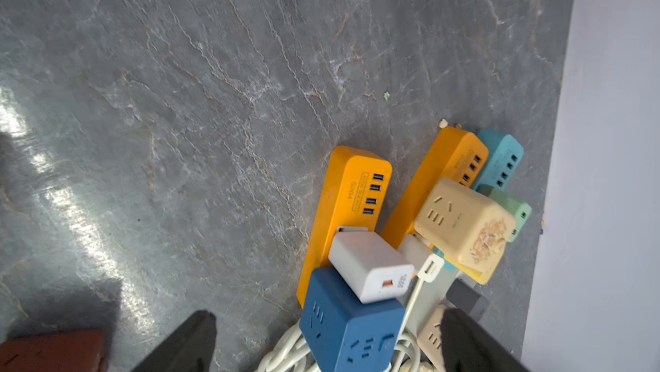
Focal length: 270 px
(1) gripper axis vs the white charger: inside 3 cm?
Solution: No
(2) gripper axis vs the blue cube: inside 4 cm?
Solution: No
